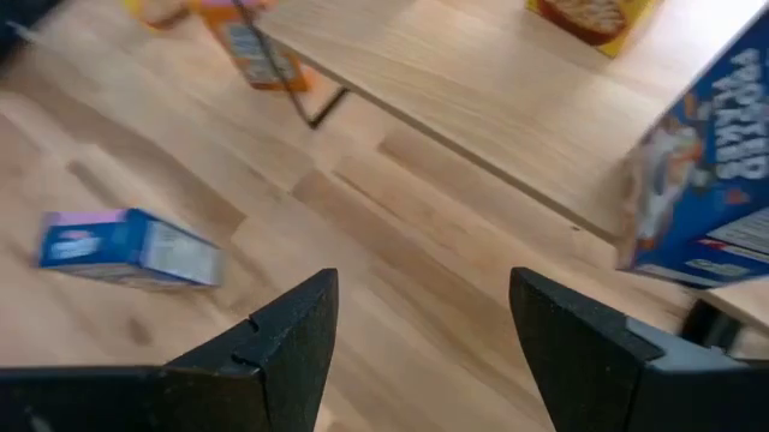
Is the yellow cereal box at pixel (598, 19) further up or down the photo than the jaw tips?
Up

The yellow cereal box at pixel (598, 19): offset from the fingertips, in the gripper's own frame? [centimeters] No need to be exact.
right by 11 / up by 9 / forward by 16

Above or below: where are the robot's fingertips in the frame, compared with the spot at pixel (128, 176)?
Below

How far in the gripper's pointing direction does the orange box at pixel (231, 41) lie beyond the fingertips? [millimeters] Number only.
326

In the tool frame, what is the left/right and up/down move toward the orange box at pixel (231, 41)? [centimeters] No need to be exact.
left by 17 / up by 8

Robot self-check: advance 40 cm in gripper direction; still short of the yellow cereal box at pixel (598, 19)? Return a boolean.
False

